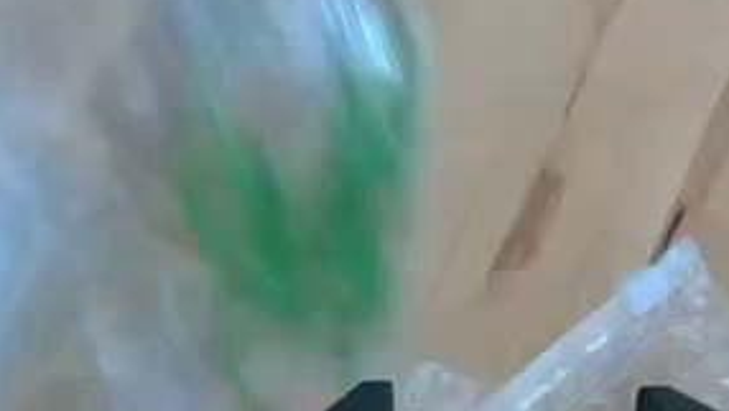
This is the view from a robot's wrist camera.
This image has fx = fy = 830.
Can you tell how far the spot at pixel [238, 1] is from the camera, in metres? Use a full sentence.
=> From where the picture was taken, the spot at pixel [238, 1] is about 0.281m away.
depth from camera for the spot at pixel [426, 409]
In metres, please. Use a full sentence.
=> The spot at pixel [426, 409] has a depth from the camera of 0.235m.
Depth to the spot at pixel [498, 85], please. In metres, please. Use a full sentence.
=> The camera sees the spot at pixel [498, 85] at a depth of 0.276m.
